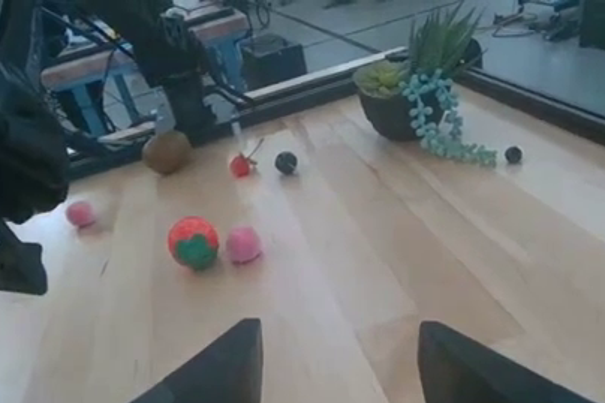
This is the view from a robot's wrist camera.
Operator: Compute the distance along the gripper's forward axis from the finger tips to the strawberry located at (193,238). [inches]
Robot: I'd say 11.3 inches.
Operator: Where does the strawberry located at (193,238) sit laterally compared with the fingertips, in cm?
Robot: Something like 9.8 centimetres left.
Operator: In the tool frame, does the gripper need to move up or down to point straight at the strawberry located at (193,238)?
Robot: You'd move down.
